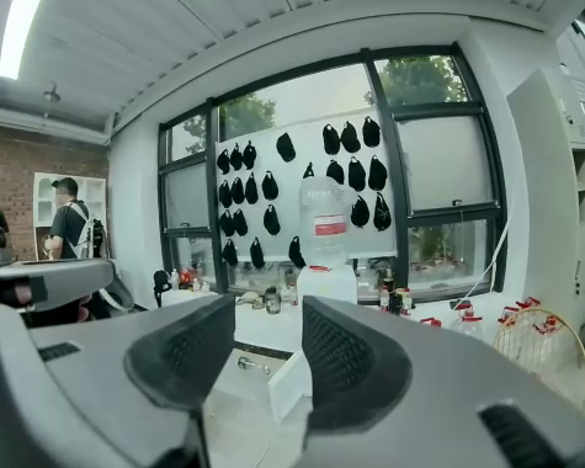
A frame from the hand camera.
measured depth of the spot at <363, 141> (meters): 1.3
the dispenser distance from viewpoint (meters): 0.9
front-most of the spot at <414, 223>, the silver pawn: Not visible.
